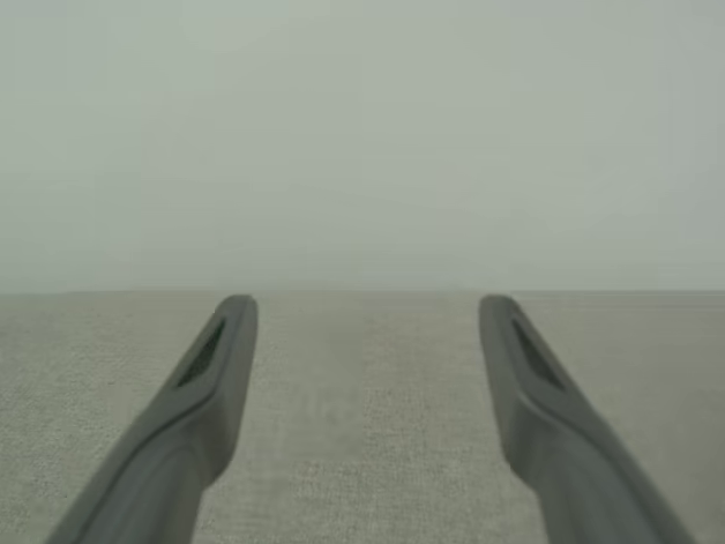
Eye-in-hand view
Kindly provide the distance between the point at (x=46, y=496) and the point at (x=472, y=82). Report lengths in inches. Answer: 20.2
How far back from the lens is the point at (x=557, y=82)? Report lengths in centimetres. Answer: 57.3
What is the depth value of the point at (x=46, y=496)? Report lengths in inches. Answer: 10.9
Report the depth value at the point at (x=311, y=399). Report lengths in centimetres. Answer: 33.6
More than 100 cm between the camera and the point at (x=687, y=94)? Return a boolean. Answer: false
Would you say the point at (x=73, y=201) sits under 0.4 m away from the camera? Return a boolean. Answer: false
